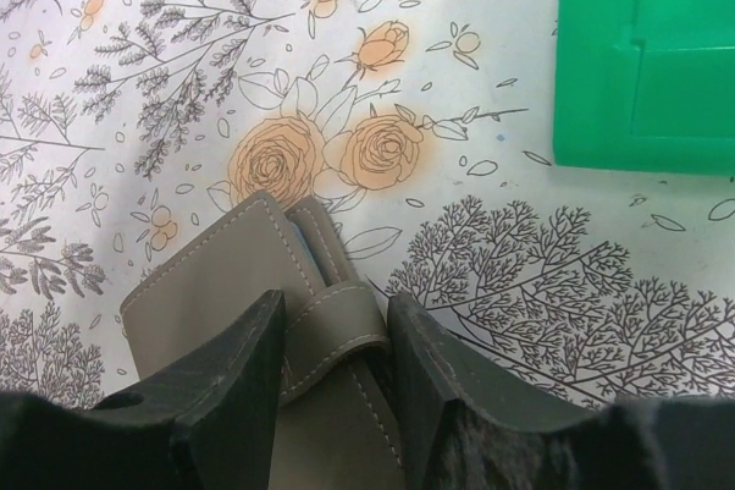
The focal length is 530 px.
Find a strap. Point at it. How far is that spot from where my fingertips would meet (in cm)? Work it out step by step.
Where the fingertips would meet: at (338, 307), depth ≈ 14.9 cm
Strap: at (337, 326), depth ≈ 13.9 cm
Forward = object depth - fingertip depth = 13.9 - 14.9 = -1.0 cm
Right of the fingertips ≈ 0.0 cm
Down from the fingertips ≈ 0.4 cm
Total distance = sqrt(forward^2 + right^2 + down^2) = sqrt((-1.0)^2 + 0.0^2 + 0.4^2) = 1.1 cm
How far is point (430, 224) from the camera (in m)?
0.156
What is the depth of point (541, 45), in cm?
15.6
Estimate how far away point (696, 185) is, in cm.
12.9
